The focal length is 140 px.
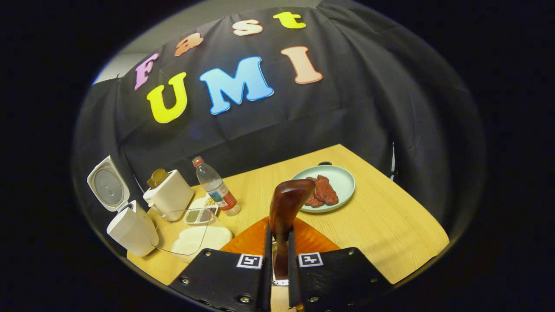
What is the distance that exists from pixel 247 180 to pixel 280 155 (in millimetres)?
256

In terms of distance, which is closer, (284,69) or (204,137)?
(284,69)

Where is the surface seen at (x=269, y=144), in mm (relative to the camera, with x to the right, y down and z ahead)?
(-50, -79, 728)

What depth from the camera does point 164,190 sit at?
385 millimetres

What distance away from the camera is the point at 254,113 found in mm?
658

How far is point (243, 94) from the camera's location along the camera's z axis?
2.019 feet

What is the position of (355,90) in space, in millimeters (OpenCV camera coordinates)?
(409, -407, 574)

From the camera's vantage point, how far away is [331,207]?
0.295 m

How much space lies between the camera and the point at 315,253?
68 mm

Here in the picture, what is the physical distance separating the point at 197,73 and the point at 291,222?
86.5cm

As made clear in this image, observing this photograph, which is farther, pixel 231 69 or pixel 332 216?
pixel 231 69

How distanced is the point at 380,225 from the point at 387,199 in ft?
0.283

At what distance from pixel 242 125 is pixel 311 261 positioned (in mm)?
698

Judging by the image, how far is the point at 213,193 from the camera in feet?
1.151

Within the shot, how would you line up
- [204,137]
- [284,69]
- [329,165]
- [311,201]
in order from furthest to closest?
[204,137], [284,69], [329,165], [311,201]

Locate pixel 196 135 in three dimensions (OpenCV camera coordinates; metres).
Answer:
(-0.451, -0.141, 0.657)

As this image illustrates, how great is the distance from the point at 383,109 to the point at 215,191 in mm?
777

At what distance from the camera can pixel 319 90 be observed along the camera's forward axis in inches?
24.91

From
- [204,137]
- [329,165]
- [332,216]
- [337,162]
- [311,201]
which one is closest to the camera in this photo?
[332,216]

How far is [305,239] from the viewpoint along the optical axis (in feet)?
0.306

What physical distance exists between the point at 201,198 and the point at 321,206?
486 millimetres

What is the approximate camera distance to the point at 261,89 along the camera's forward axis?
61.6 centimetres
